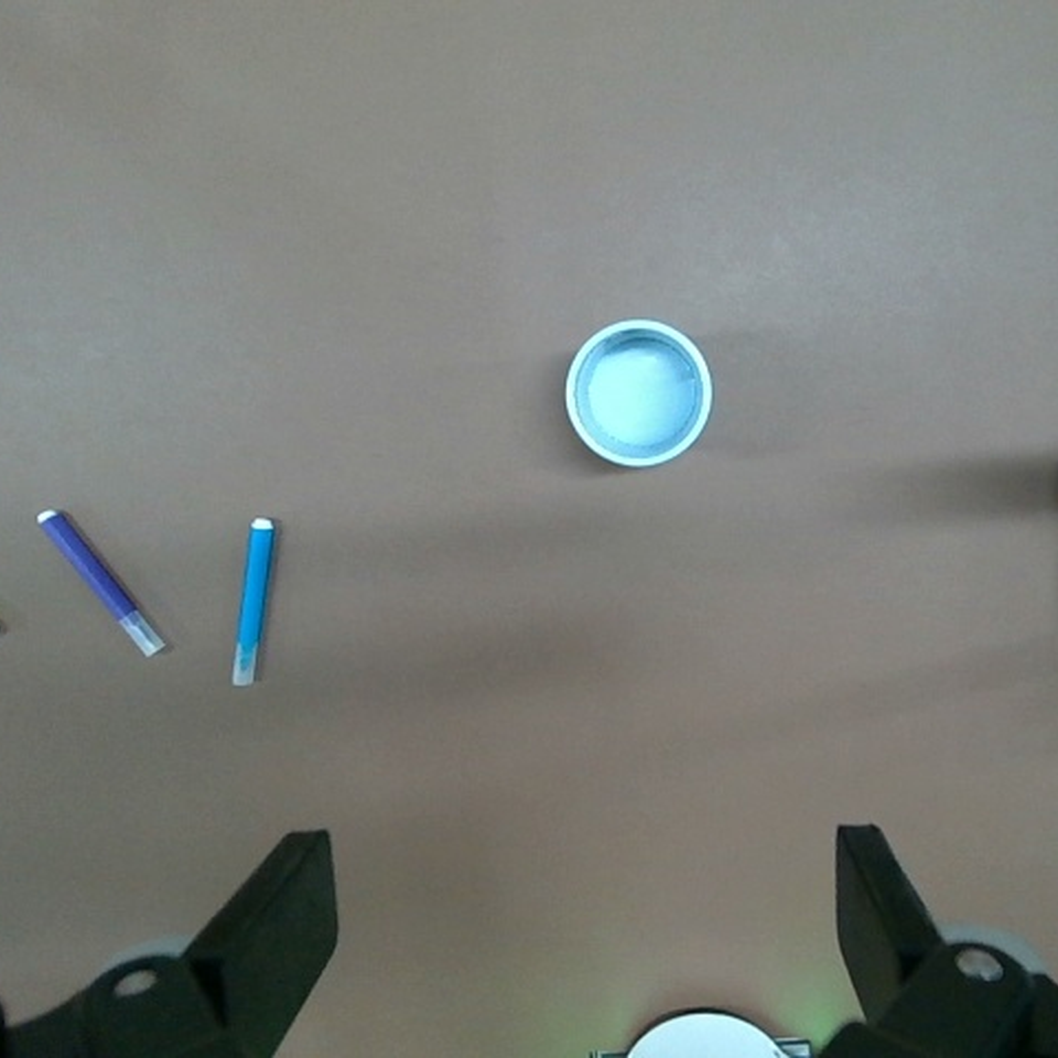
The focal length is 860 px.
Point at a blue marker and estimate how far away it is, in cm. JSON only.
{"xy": [56, 527], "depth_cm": 63.8}
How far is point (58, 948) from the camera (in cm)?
72.0
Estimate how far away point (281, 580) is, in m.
0.655
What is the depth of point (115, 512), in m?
0.648
